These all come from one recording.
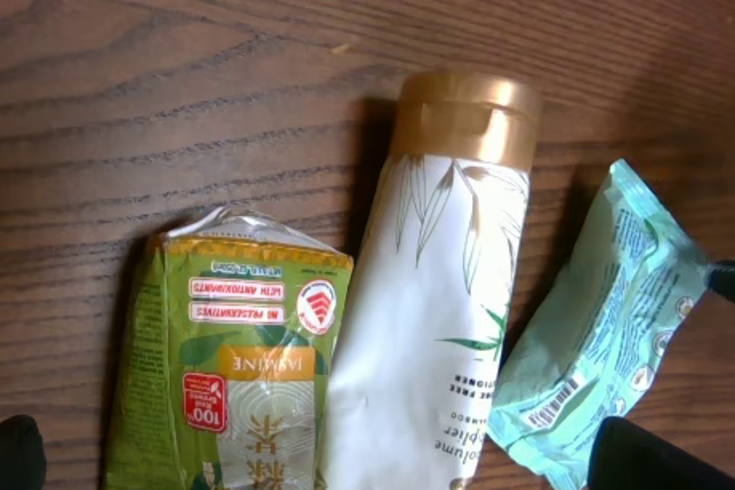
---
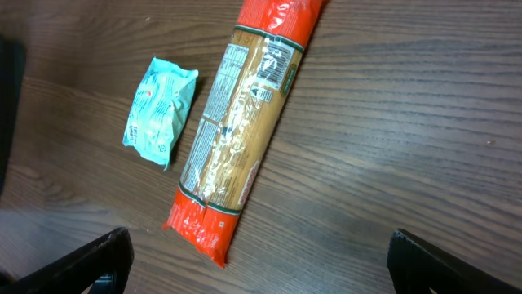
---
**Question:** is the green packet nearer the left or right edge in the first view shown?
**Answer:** Right

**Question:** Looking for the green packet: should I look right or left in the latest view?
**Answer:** Left

